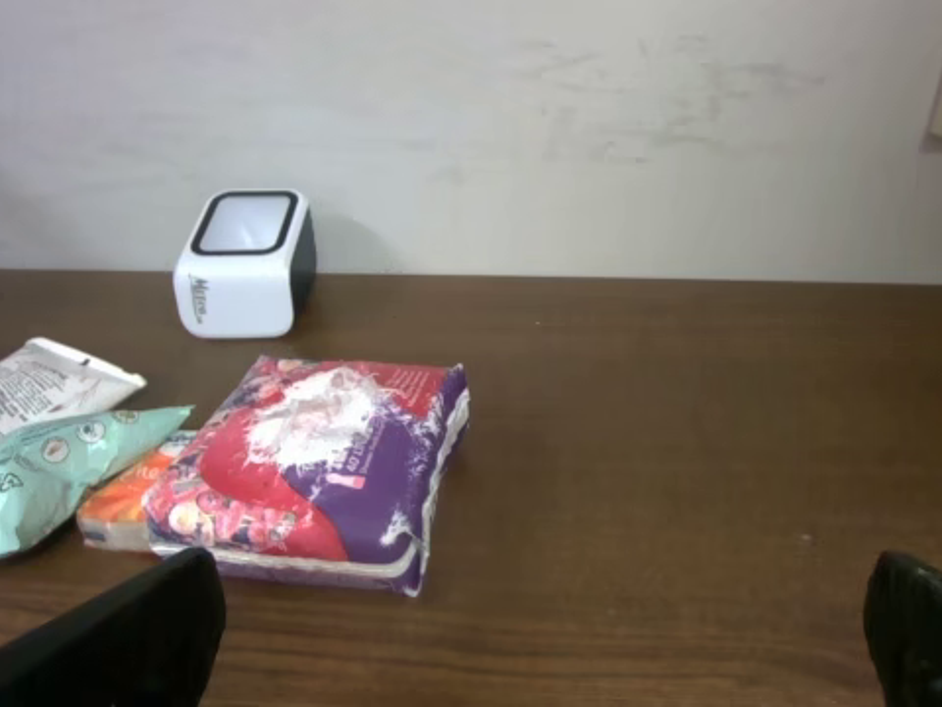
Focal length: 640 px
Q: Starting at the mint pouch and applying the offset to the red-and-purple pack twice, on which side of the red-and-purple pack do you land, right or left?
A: Right
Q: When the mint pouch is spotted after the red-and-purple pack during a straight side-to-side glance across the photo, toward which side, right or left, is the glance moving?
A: Left
